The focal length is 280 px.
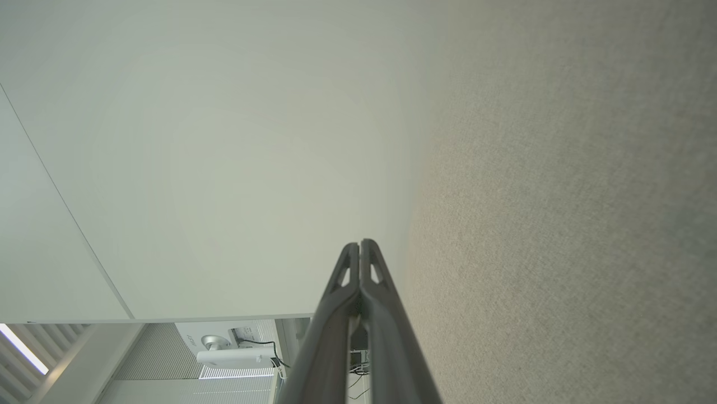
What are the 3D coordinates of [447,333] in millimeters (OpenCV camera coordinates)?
(96, 117, 296)

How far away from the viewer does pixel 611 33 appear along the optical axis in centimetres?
11.3

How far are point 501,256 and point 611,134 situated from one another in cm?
10.1

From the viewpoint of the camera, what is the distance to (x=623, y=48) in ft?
0.359

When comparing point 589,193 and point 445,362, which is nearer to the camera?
point 589,193

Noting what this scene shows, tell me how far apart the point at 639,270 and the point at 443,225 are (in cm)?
19.2

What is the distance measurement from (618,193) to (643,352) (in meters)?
0.067

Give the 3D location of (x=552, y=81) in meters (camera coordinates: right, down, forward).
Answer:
(0.105, -0.077, 0.146)

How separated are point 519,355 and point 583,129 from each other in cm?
14.1

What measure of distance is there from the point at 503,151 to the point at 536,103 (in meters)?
0.038

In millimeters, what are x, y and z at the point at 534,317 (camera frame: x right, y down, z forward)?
(107, 56, 166)

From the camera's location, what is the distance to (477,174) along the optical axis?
0.745 ft

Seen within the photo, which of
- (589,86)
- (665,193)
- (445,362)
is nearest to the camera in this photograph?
(665,193)

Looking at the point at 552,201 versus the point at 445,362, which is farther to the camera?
the point at 445,362

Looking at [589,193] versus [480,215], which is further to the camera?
[480,215]

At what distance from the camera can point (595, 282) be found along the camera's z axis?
0.128 m

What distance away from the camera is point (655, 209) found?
10.3 centimetres

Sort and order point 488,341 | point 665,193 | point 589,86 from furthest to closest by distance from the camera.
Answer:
point 488,341 → point 589,86 → point 665,193

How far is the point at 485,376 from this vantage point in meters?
0.222

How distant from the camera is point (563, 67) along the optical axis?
138mm

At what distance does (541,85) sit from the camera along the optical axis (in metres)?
0.154

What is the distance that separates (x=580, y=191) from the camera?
0.438 feet
